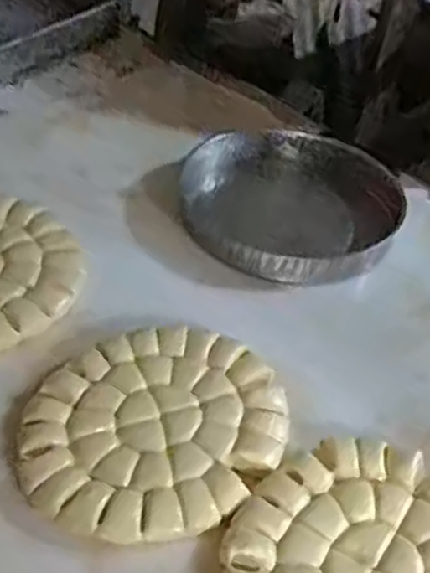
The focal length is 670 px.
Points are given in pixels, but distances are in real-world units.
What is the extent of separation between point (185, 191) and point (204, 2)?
54.4 cm

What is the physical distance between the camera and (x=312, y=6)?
2468mm

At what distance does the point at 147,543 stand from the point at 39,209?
0.502m

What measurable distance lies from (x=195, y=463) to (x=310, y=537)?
13.2 cm

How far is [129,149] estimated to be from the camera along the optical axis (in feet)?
3.479

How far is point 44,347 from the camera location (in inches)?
29.54

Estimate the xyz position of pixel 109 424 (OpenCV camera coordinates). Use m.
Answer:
(-0.108, 0.142, 0.666)

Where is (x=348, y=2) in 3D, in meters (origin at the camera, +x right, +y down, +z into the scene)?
(0.457, -0.944, 2.542)

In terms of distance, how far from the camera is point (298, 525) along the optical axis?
0.596m

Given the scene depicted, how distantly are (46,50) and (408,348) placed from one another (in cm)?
80.6

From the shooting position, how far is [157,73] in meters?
1.373

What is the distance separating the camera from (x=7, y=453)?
0.638 metres

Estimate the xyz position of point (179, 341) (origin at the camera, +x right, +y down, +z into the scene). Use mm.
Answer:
(-40, 66, 761)

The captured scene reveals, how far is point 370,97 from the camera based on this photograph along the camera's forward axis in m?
1.820

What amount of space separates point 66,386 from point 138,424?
91 millimetres

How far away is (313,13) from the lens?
248.4 cm

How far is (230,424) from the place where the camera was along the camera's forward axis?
0.675 meters
